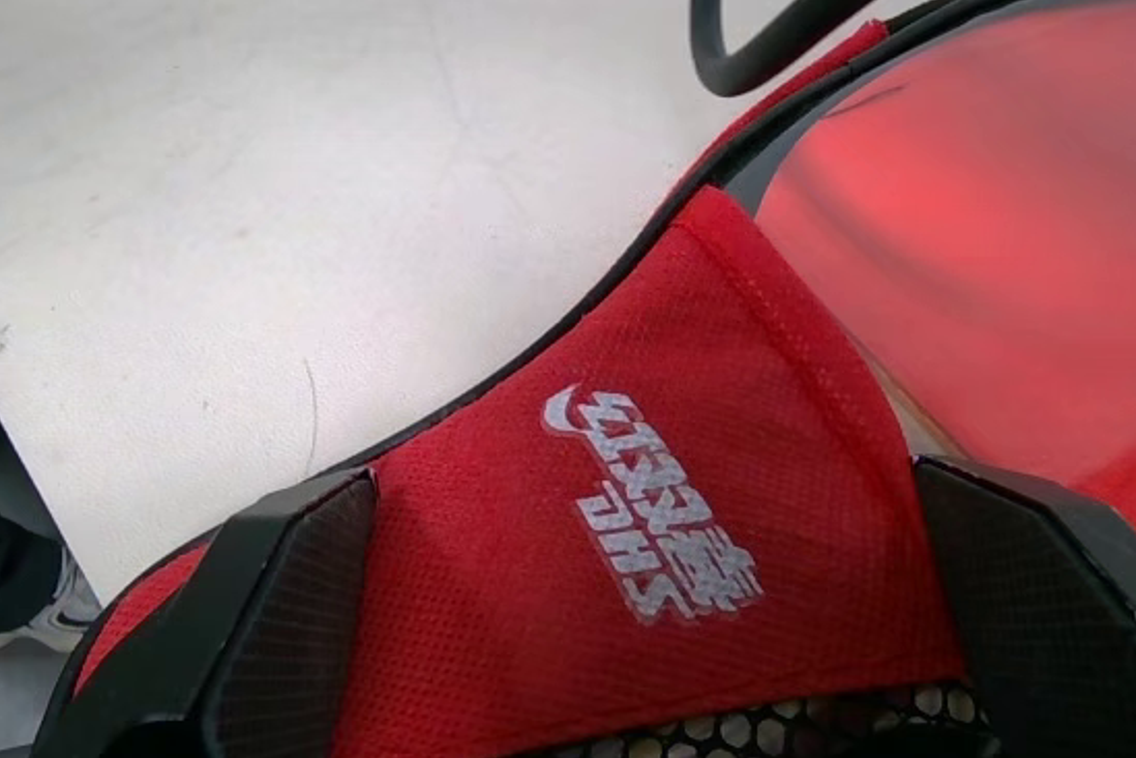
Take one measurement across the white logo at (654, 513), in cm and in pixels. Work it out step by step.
True size ≈ 3.2 cm
Opposite edges: (592, 393), (706, 613)
Size in the image = sqrt((706 - 592)^2 + (613 - 393)^2) = 248 px
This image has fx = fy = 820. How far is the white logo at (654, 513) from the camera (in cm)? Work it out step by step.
Distance = focal length * true size / size in the image = 820 * 3.2 / 248 = 10.6 cm
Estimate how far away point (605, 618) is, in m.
0.092
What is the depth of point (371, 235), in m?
0.160
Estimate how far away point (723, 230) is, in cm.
11.7
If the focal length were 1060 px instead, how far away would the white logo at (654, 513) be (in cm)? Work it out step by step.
Distance = focal length * true size / size in the image = 1060 * 3.2 / 248 = 13.7 cm
